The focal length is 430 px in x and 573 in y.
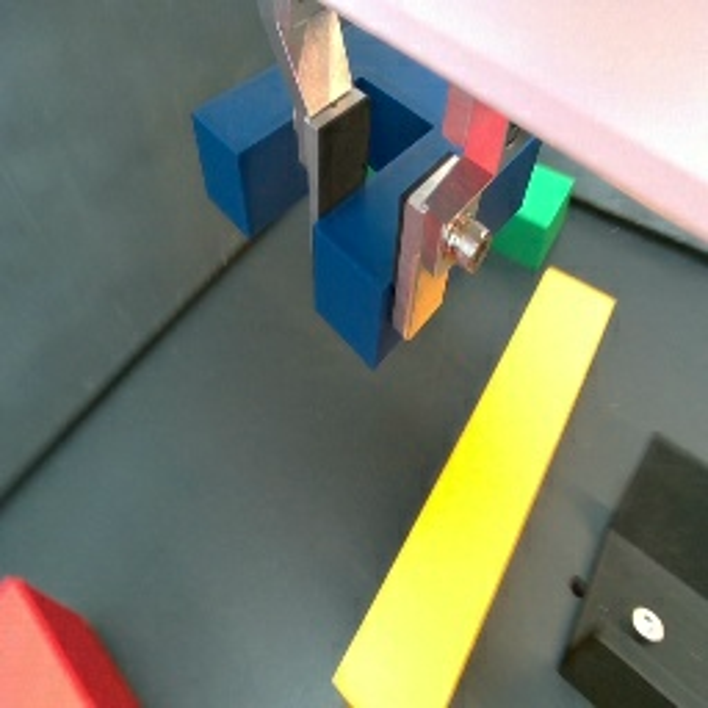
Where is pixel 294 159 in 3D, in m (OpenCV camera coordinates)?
(-0.023, -0.068, 0.196)

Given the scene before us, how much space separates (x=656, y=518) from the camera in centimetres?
19.6

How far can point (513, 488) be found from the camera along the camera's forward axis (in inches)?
7.44

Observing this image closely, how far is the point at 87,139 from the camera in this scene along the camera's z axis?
27.5 centimetres

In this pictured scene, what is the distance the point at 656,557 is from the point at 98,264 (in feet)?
1.091

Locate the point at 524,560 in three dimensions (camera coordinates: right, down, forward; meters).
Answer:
(0.087, 0.074, 0.210)

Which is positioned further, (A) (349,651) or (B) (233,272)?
(B) (233,272)

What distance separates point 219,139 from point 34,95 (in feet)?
0.554

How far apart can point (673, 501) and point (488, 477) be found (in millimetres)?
83

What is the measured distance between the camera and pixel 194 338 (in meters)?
0.298

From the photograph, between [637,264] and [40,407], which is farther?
[637,264]

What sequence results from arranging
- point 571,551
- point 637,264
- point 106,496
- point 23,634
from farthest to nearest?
point 637,264 → point 106,496 → point 571,551 → point 23,634

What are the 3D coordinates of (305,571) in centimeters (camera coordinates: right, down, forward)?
(-2.0, 8.1, 21.7)

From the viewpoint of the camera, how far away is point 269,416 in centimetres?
26.3

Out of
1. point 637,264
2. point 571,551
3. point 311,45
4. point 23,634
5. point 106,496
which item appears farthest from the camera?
point 637,264

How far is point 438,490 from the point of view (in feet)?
0.629

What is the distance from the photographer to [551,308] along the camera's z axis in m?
0.234

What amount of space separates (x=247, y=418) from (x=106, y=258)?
0.404 ft

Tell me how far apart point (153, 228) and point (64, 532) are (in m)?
0.153

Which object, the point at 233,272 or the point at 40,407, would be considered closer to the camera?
the point at 40,407

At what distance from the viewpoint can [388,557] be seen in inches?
8.54

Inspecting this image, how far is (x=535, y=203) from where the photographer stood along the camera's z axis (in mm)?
285

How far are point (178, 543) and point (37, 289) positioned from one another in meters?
0.146
